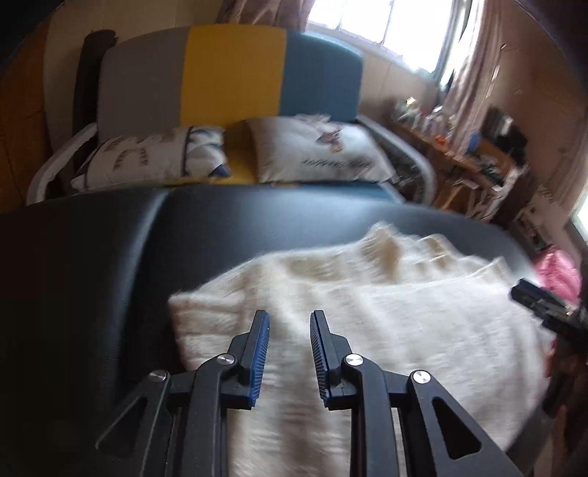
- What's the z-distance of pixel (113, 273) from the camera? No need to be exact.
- About 0.17 m.
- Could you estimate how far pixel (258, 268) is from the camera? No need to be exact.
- About 0.17 m.
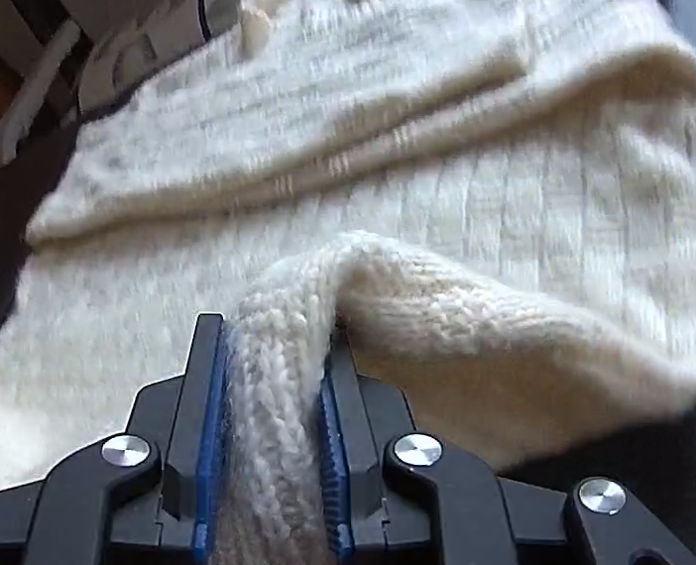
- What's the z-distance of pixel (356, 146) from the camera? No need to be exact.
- About 0.29 m.
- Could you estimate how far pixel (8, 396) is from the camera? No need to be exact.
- About 0.35 m.
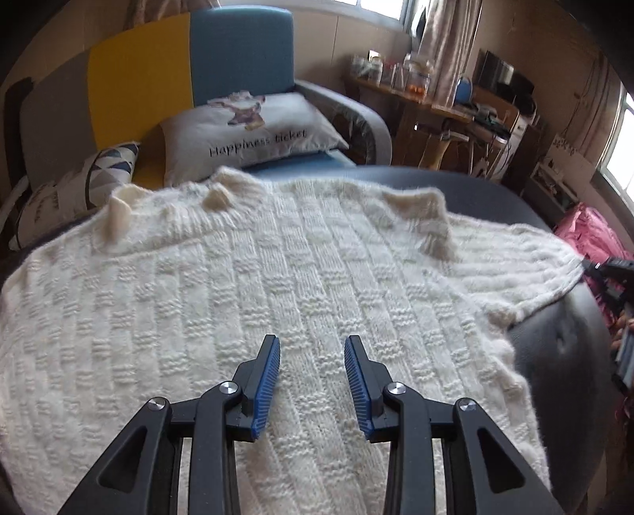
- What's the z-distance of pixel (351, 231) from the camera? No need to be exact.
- About 0.19 m.
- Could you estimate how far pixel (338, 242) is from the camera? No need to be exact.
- About 0.18 m.
